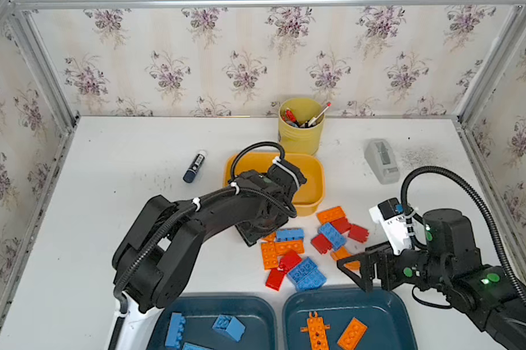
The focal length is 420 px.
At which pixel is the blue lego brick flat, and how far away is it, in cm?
(173, 341), 79.8 cm
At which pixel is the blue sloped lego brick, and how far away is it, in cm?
(231, 326), 81.4 cm
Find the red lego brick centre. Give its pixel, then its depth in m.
(290, 259), 0.933 m
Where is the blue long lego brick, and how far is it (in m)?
(338, 239), 0.962 m
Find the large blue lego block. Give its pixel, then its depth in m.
(304, 274), 0.911 m
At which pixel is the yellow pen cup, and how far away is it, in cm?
(301, 119), 109.7 cm
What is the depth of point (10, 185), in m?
0.988
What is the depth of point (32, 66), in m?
1.065
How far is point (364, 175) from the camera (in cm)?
111.8
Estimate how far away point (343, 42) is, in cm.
111.2
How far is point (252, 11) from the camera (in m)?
1.038
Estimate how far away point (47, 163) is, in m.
1.160
